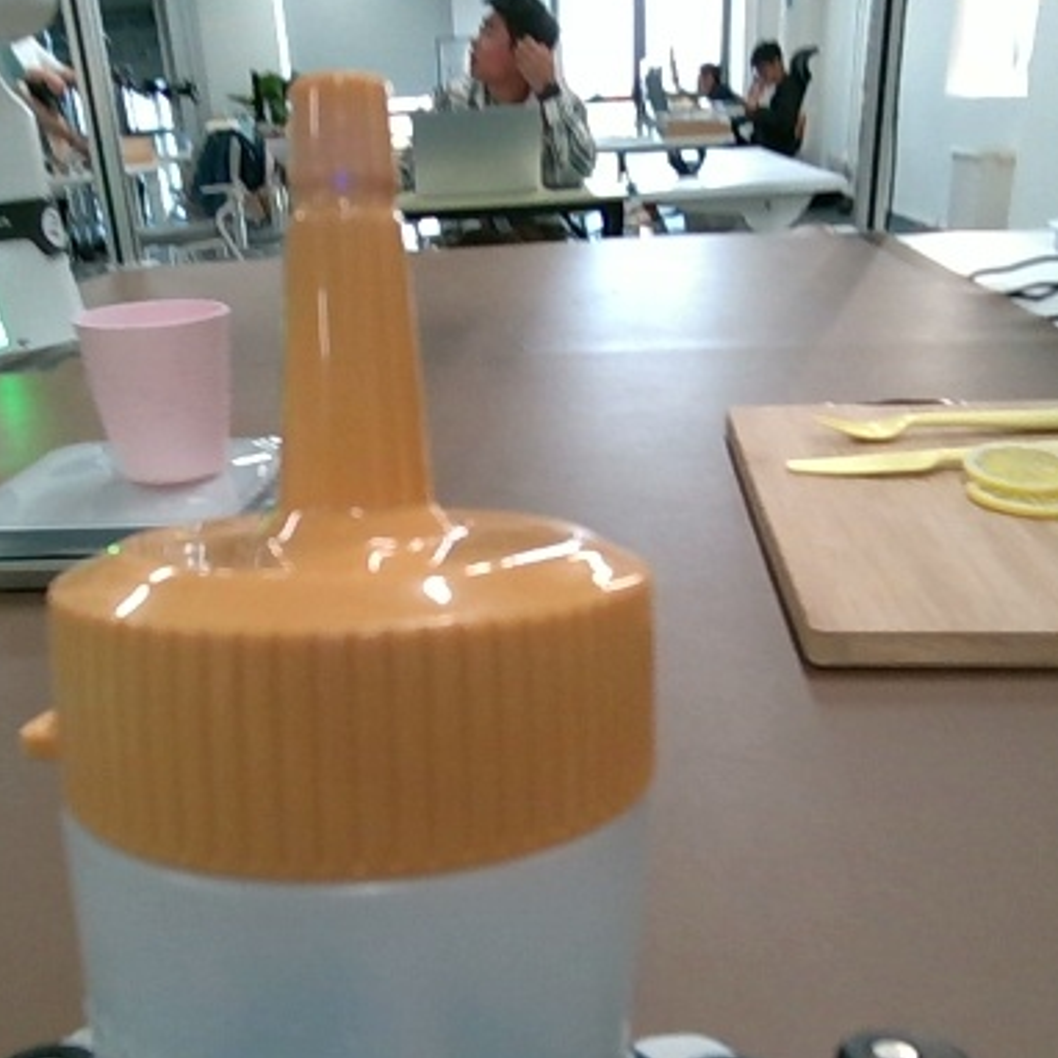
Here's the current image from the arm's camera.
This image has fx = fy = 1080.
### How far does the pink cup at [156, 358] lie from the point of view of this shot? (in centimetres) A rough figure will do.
Roughly 51 centimetres.

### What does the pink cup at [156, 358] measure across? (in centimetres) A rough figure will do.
Around 7 centimetres across.

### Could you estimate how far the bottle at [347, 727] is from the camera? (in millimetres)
The bottle at [347, 727] sits about 74 millimetres away.

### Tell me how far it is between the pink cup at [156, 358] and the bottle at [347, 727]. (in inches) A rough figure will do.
roughly 19 inches

